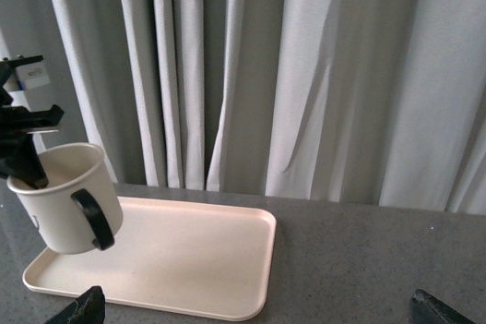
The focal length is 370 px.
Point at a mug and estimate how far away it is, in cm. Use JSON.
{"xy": [76, 212], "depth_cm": 34.1}
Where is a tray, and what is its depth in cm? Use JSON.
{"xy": [195, 258], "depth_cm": 49.8}
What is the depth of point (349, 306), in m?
0.423
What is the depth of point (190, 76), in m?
0.539
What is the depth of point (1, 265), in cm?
49.3
